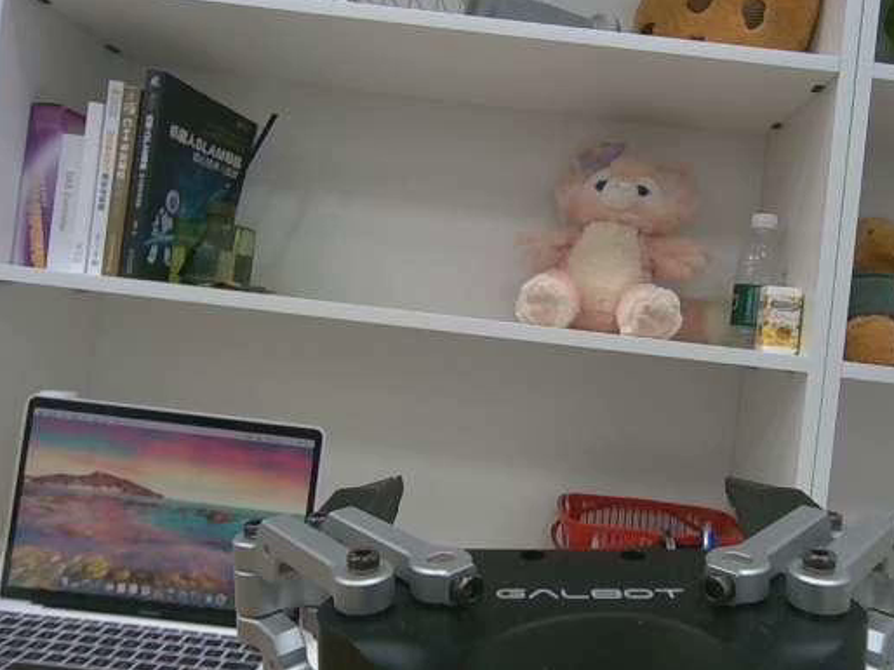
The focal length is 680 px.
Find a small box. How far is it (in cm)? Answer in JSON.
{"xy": [781, 303], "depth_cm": 80.0}
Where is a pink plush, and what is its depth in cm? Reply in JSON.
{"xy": [600, 267], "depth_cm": 86.9}
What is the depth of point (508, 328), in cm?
76.7
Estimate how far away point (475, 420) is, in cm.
100.5
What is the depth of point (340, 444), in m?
1.000
